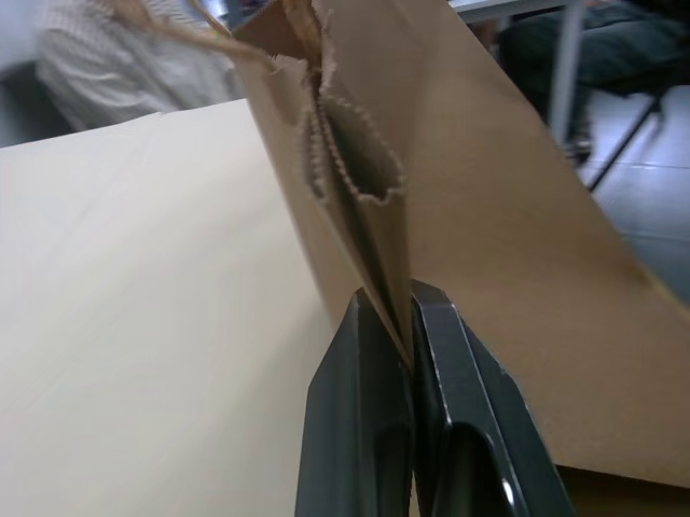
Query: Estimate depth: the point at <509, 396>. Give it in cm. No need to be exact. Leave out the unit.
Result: 6
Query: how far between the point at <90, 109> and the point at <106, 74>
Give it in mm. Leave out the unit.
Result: 95
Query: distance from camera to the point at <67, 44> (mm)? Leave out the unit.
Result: 864
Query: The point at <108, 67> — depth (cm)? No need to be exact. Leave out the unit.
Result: 89
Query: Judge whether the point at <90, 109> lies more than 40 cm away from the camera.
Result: yes
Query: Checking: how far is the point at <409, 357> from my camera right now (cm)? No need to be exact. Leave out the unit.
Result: 7
